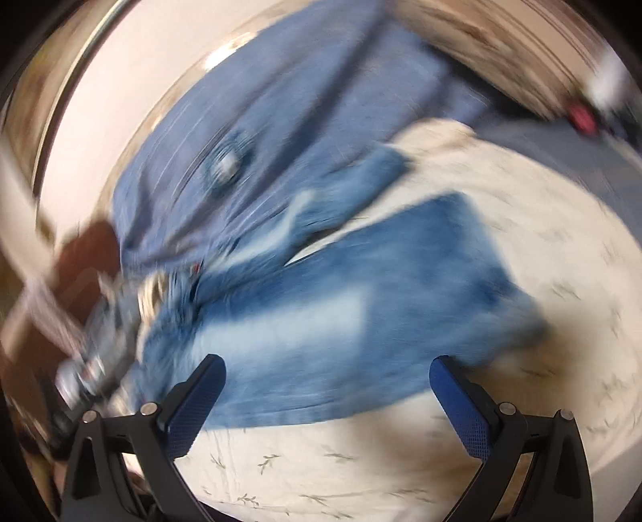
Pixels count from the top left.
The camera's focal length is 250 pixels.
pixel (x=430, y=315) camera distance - 14.7 cm
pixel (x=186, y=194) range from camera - 52.2 cm
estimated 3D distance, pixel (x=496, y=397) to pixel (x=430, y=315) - 6.8 cm
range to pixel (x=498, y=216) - 16.2 cm
